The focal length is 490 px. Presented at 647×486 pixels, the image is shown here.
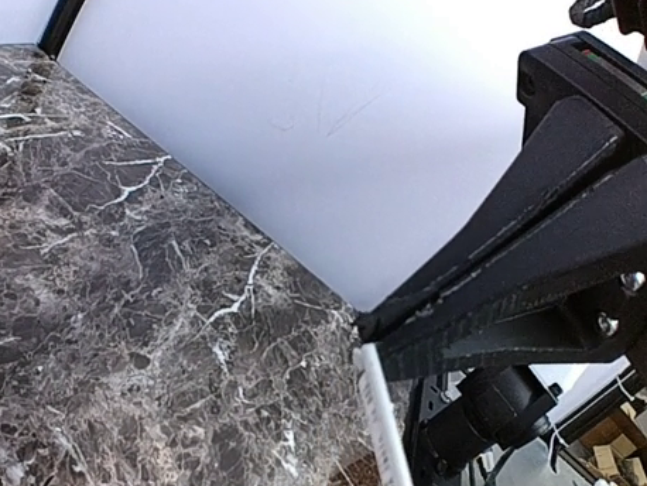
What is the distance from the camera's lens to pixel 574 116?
0.342ft

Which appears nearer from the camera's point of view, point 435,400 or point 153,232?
point 153,232

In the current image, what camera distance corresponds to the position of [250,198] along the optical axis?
2.166 feet

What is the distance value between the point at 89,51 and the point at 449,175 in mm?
569

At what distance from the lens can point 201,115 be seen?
645mm

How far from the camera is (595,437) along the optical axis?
279.4 centimetres

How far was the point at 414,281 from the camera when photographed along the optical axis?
0.106 m

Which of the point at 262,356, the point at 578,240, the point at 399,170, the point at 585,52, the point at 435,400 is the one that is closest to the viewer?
the point at 578,240

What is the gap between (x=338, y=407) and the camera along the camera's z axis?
1.432 ft

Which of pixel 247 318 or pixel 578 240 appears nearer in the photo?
pixel 578 240

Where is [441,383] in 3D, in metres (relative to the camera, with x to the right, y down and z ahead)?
(0.146, 0.170, 0.566)

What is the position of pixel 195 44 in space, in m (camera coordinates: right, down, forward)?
(-0.174, -0.277, 0.619)

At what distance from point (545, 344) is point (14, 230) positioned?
0.379 metres

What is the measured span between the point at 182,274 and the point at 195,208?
12.4 centimetres

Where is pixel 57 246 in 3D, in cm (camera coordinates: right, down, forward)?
(-21.9, 0.0, 35.8)

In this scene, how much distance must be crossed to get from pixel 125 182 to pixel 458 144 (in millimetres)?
394

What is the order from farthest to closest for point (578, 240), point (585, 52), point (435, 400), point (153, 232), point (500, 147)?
1. point (500, 147)
2. point (435, 400)
3. point (153, 232)
4. point (585, 52)
5. point (578, 240)

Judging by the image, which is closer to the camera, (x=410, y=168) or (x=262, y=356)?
(x=262, y=356)

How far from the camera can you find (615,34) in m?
0.461

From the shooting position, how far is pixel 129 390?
30.6cm

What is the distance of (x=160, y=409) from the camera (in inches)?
12.23

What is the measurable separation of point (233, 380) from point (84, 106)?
405mm

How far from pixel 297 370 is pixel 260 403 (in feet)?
0.224
